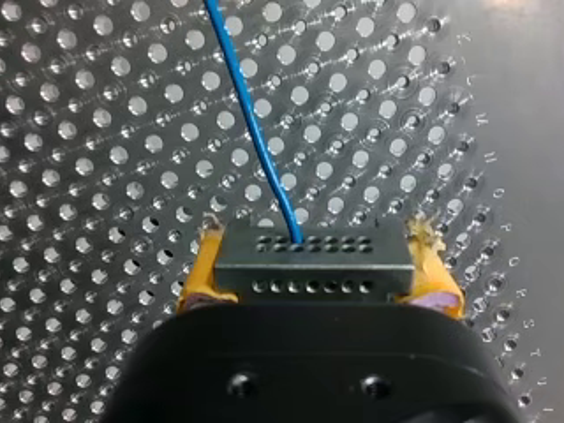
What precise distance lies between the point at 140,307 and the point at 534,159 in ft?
0.795

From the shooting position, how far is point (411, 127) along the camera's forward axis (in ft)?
0.912

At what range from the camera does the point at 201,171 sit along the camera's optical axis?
290 millimetres

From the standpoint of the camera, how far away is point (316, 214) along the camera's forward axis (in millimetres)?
292

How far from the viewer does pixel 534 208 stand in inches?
11.86

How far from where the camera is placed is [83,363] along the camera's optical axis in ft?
1.087

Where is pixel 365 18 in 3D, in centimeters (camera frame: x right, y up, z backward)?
(4.1, 9.5, -26.1)

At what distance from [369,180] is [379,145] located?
0.020 meters

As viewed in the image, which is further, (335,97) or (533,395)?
(533,395)

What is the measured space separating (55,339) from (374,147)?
22.0 cm

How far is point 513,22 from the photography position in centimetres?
27.1

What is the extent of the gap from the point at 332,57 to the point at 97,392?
24.6 cm

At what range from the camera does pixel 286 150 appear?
28.2 cm

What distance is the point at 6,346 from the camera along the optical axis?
32.9cm

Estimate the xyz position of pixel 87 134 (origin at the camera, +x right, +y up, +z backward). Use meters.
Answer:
(-0.101, 0.040, -0.287)

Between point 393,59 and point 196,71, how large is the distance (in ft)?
0.326

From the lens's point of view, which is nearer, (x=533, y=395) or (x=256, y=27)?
(x=256, y=27)

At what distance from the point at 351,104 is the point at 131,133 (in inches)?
4.57

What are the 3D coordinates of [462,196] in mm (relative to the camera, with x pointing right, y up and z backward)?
(103, 9, -299)

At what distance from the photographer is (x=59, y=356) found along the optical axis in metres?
0.330
